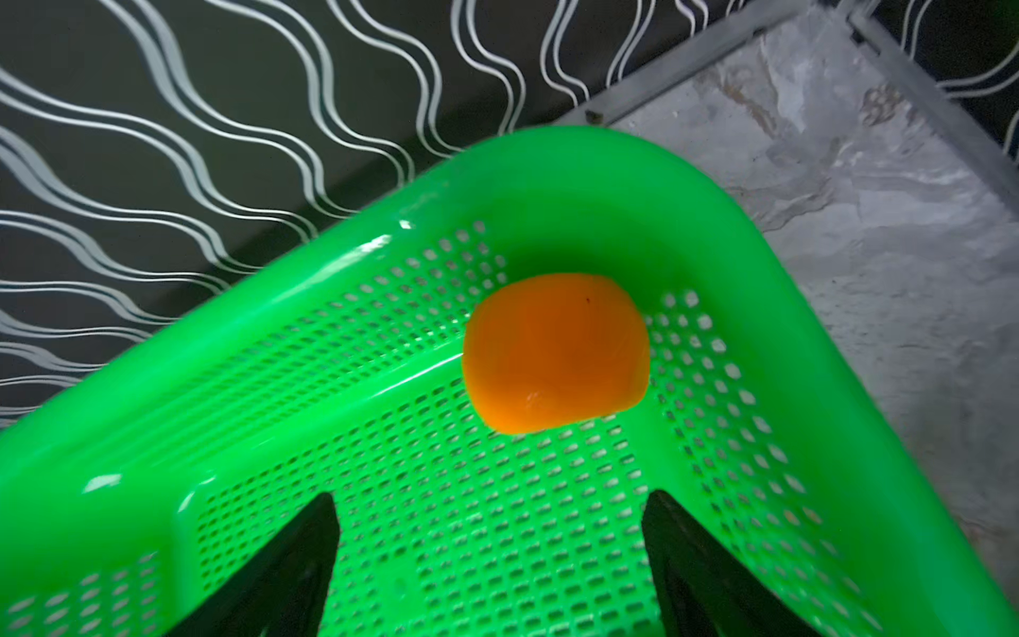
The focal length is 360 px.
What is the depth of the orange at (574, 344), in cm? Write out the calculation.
Actual size ≈ 6.7 cm
Opposite edges: (463, 371), (645, 328)
Size in the image = √((645 - 463)² + (371 - 328)²) = 187 px
Distance from the camera = focal length × actual size / size in the image = 360 × 6.7 / 187 = 12.9 cm
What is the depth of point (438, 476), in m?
0.195
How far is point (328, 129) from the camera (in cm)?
20.0
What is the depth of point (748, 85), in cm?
19.8
